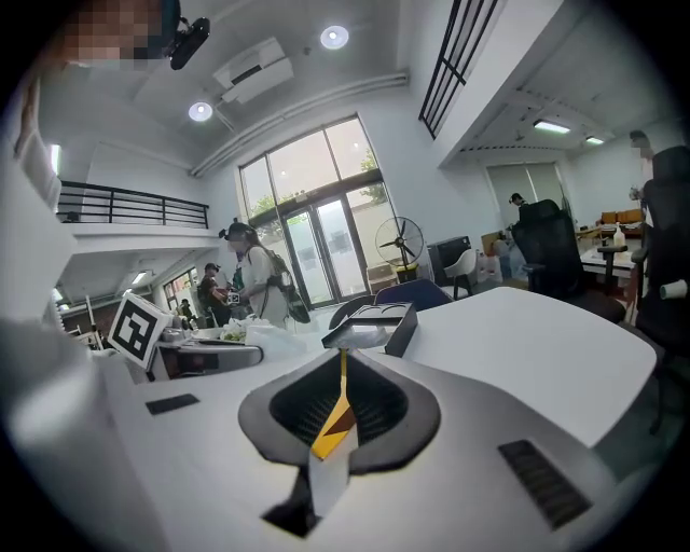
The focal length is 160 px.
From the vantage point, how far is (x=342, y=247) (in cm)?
303.8

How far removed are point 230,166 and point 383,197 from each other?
11.720 feet

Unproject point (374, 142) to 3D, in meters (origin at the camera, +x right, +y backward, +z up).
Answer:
(0.474, -2.542, 2.353)

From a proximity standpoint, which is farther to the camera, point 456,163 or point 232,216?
point 232,216

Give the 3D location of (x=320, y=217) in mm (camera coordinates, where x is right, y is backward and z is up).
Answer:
(-544, -3035, 1022)

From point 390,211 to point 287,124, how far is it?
2.90m

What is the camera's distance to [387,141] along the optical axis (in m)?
2.50

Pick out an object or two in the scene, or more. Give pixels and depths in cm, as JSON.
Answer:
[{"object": "box", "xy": [372, 323], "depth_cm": 42.2}]

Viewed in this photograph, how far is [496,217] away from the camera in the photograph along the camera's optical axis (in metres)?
2.34

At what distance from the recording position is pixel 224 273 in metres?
3.19

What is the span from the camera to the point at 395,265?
8.575ft

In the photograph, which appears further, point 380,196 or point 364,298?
point 380,196

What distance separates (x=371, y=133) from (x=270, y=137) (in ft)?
7.00

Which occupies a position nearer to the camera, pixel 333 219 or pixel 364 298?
pixel 364 298

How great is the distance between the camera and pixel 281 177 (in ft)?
9.97

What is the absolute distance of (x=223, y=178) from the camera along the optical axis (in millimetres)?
2962

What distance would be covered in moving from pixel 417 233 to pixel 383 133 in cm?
210.0

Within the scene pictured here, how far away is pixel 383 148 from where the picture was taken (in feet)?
8.31
